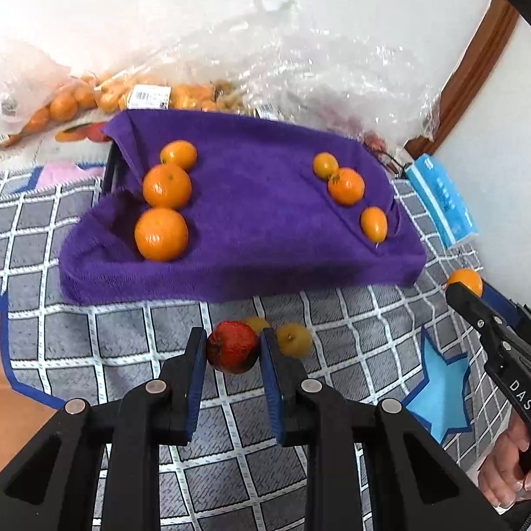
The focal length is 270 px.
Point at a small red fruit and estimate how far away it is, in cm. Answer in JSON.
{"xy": [232, 343], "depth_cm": 10.6}
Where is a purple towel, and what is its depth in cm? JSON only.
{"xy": [266, 227], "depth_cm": 24.3}
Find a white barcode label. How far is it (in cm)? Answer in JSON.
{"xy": [145, 96], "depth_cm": 27.6}
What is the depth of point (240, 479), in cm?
13.3
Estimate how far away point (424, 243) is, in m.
0.31
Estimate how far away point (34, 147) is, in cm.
23.0
